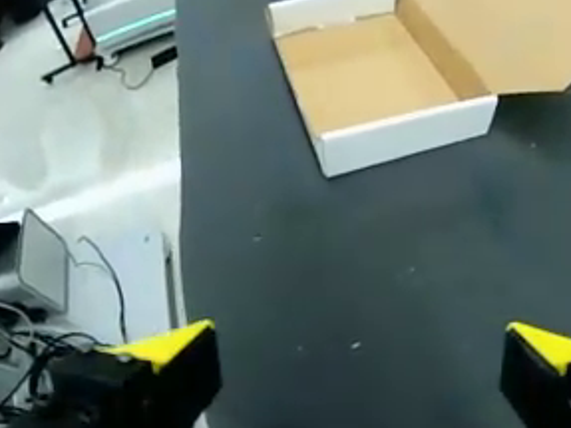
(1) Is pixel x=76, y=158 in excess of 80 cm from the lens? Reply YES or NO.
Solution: YES
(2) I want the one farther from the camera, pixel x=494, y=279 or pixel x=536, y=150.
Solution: pixel x=536, y=150
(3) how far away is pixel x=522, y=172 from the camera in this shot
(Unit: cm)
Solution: 28.7 cm
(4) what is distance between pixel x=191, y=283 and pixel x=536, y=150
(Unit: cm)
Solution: 29.0 cm
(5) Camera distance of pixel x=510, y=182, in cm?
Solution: 28.6 cm
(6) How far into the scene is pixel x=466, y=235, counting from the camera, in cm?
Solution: 27.1 cm
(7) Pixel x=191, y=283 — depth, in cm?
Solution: 29.0 cm
